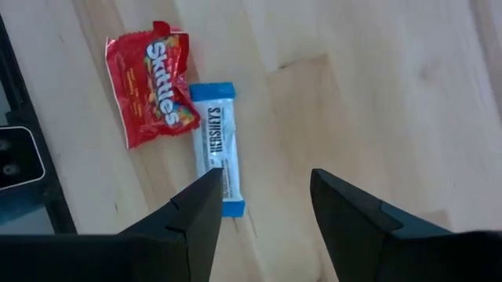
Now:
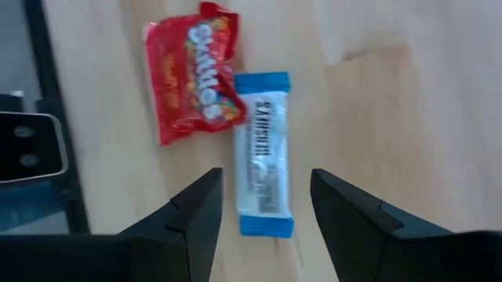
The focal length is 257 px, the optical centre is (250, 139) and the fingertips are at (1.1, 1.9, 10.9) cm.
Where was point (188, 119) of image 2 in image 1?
[152, 125]
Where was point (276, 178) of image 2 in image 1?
[229, 169]
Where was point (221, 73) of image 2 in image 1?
[176, 85]
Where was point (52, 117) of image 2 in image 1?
[27, 129]
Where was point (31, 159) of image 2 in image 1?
[11, 168]
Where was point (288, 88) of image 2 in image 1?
[233, 95]
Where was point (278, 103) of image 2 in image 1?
[226, 108]
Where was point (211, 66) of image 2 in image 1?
[167, 80]
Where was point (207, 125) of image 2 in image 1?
[168, 129]
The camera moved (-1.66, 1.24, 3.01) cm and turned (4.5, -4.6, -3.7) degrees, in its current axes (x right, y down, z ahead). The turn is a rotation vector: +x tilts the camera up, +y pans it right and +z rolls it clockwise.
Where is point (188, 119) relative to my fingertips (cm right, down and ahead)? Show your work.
Match in image 1: (152, 125)
Lens distortion: small
Without the rotation = (152, 125) rotated by (-4.5, 4.6, 3.7) degrees = (176, 140)
Disparity in y = 140 − 119 = 21 px
Pixels from centre = 140 − 139 = 1 px
Depth = (focal length × move down − pixels from centre × move ahead) / disparity = (257 × 1.24 − 1 × 3.01) / 21 = (318.68 − 3.01) / 21 = 315.67 / 21 = 15.0 cm
Right of the camera = (x − centre x) × depth / focal length = (188 − 250) × 15.0 / 257 = -3.6 cm
Down from the camera = (y − centre y) × depth / focal length = (119 − 139) × 15.0 / 257 = -1.2 cm
From the fingertips = (right, down, depth) − fingertips = (-3.6, -1.2, 15.0) − (1.1, 1.9, 10.9) = (-4.7, -3.1, 4.1) cm
Between the fingers? no
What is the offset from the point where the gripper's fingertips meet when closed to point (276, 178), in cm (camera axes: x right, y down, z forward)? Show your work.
Match in image 1: (229, 169)
Lens distortion: small
Without the rotation = (229, 169) rotated by (-4.5, 4.6, 3.7) degrees = (247, 189)
Disparity in x = 247 − 276 = -29 px
Pixels from centre = 247 − 250 = -3 px
Depth = (focal length × move right − pixels from centre × move ahead) / disparity = (257 × (-1.66) − (-3) × 3.01) / (-29) = (-426.62 − (-9.03)) / (-29) = -417.59 / (-29) = 14.4 cm
Right of the camera = (x − centre x) × depth / focal length = (276 − 250) × 14.4 / 257 = 1.5 cm
Down from the camera = (y − centre y) × depth / focal length = (178 − 139) × 14.4 / 257 = 2.2 cm
From the fingertips = (right, down, depth) − fingertips = (1.5, 2.2, 14.4) − (1.1, 1.9, 10.9) = (0.4, 0.3, 3.5) cm
Between the fingers? no
